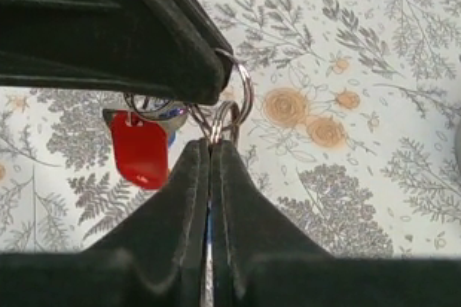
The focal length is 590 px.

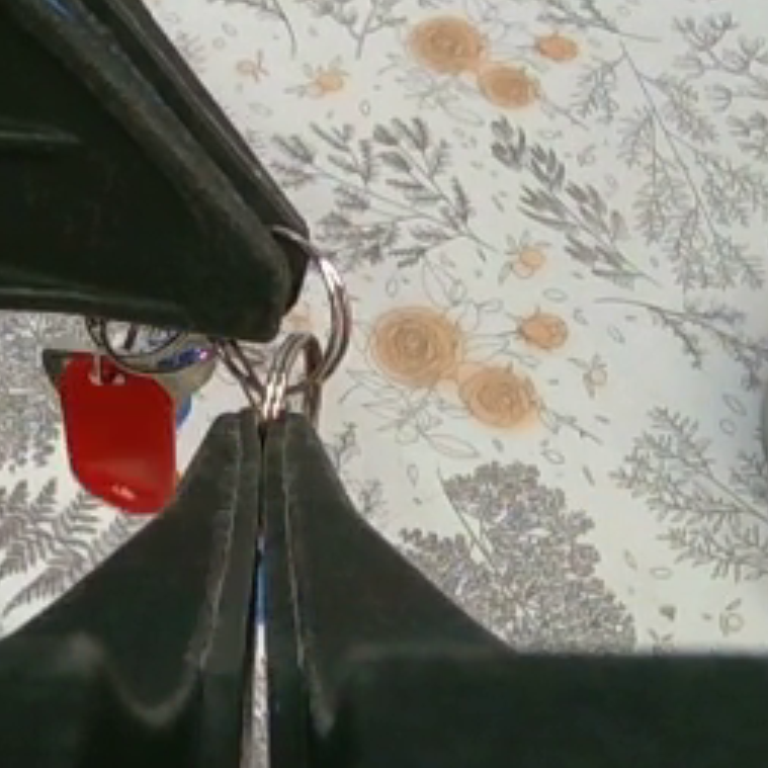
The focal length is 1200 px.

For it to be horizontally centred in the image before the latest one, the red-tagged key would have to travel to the right.
